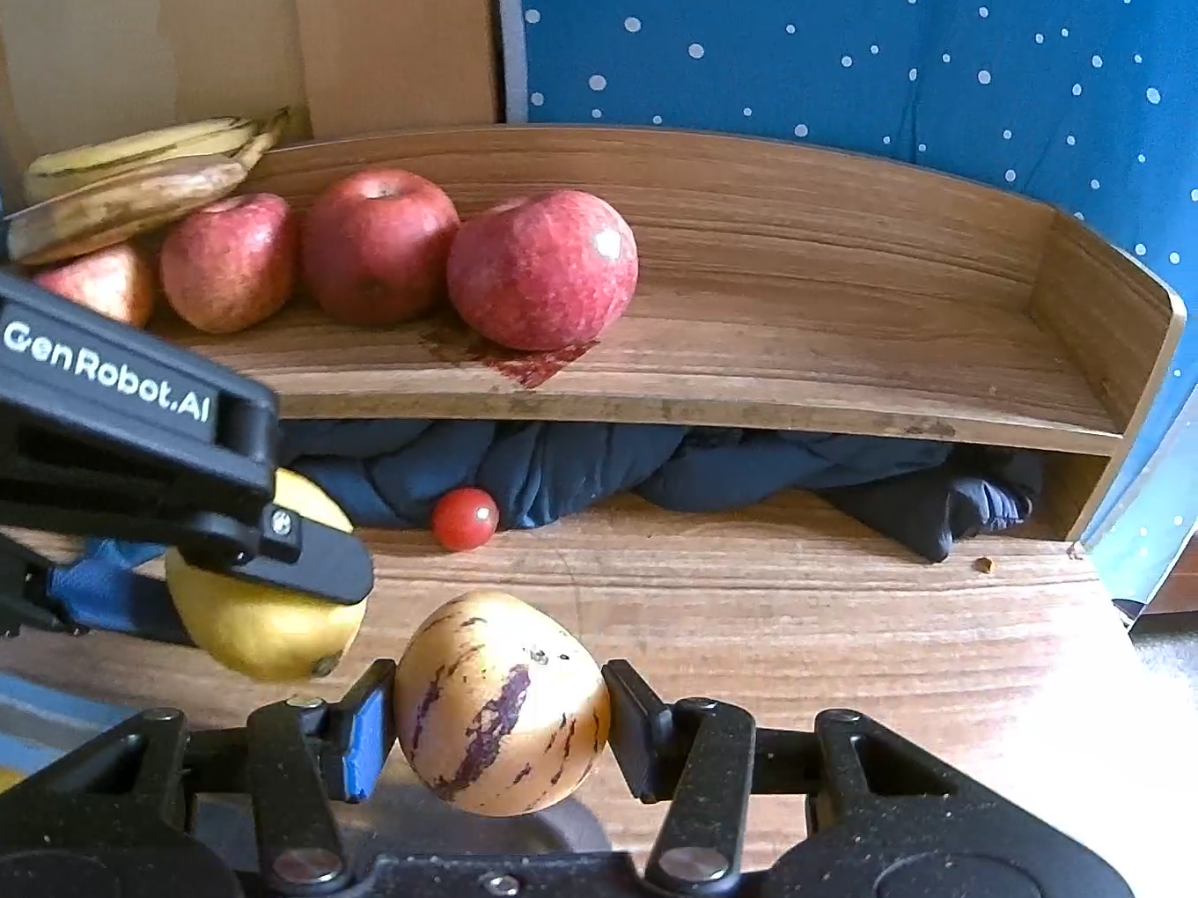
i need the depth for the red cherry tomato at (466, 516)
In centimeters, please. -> 25.8
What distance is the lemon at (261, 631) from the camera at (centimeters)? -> 15.4
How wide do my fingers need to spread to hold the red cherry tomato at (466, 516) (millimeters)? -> 26
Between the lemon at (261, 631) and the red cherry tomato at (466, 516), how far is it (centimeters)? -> 11.7
